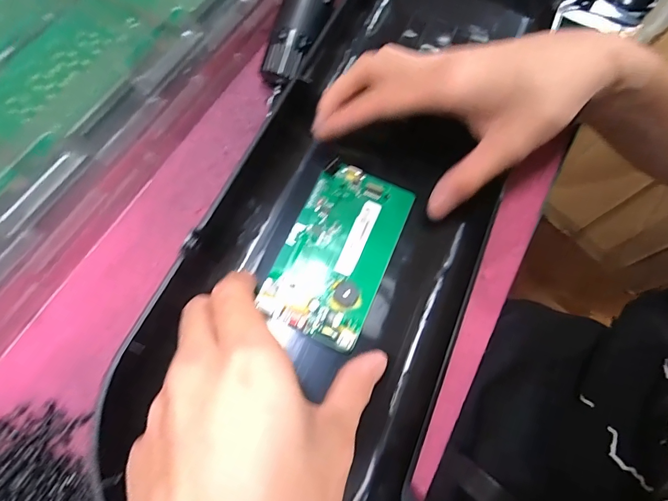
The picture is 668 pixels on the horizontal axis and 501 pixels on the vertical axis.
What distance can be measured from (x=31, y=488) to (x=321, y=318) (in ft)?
0.506

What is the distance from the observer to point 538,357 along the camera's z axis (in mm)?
415

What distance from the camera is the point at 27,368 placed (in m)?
0.215

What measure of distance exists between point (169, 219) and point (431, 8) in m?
0.302

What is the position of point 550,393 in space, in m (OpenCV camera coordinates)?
(0.204, 0.134, 0.390)

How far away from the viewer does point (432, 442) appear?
0.736 ft

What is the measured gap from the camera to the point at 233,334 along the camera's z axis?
160 millimetres

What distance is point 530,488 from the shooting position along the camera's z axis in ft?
1.145

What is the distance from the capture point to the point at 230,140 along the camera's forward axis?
0.919 ft

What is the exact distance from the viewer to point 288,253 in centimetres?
24.1

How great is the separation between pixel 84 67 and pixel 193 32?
2.57 inches

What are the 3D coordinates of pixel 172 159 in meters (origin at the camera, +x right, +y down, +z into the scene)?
(-0.105, -0.060, 0.271)

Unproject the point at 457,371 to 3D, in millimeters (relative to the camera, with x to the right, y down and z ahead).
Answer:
(72, 70, 240)

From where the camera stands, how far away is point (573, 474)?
34.0 cm

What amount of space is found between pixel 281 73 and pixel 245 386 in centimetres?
20.7

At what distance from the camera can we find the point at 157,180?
265 millimetres

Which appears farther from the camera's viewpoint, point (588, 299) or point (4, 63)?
point (588, 299)

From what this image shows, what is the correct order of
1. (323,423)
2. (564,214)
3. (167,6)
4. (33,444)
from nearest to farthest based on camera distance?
(323,423), (33,444), (167,6), (564,214)

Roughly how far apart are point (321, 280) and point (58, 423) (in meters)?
0.150

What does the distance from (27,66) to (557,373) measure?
0.477 m

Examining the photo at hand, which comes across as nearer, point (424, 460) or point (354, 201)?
point (424, 460)

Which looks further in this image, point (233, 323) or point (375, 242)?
point (375, 242)

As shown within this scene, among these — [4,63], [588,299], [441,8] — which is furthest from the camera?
[588,299]
